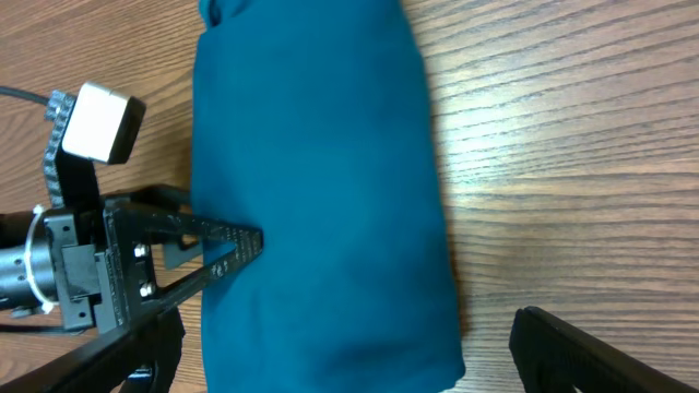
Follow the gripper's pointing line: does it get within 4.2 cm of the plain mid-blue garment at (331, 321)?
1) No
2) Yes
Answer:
1) No
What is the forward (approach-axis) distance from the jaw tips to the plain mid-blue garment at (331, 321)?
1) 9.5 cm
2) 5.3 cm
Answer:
1) 9.5 cm
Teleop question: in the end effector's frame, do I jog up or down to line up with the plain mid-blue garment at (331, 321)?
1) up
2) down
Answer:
2) down
